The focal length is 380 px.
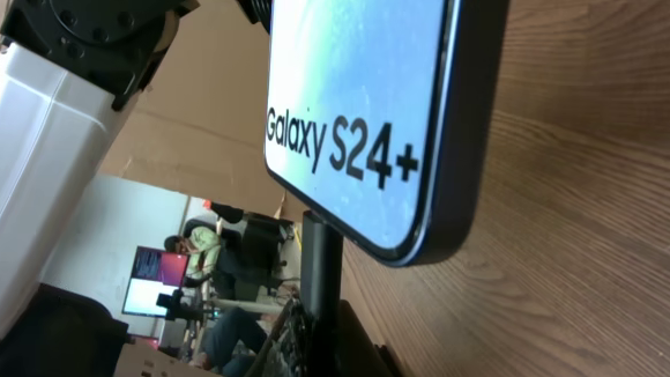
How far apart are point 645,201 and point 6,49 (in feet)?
1.420

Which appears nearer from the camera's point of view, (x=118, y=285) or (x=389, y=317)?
(x=389, y=317)

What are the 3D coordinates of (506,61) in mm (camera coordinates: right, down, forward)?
(218, -161, 475)

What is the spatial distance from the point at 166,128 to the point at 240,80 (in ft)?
0.594

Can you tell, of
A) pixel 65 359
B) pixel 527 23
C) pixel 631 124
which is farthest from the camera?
pixel 527 23

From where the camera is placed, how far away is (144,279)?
2.355 m

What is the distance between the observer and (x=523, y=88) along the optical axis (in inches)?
17.23

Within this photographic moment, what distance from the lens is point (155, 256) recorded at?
2.417m

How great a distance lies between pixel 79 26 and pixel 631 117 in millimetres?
401

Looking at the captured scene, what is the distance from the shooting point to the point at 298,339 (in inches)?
2.73

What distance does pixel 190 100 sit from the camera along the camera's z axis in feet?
2.478

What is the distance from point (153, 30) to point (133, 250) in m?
3.942

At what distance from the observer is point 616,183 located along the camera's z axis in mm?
319

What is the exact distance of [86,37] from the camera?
0.170 metres

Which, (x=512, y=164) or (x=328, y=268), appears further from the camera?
(x=512, y=164)

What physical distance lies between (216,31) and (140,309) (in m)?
2.170

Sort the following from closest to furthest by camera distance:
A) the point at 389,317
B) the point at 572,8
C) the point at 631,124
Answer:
1. the point at 631,124
2. the point at 572,8
3. the point at 389,317

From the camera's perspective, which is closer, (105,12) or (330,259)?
(330,259)

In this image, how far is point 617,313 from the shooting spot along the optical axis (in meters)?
0.296

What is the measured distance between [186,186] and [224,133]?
0.140m

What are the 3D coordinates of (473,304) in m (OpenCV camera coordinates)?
(0.156, 0.131, 0.428)

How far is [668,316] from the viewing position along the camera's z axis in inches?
10.53

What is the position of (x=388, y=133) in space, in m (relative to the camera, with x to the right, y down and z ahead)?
(0.007, -0.007, 0.050)
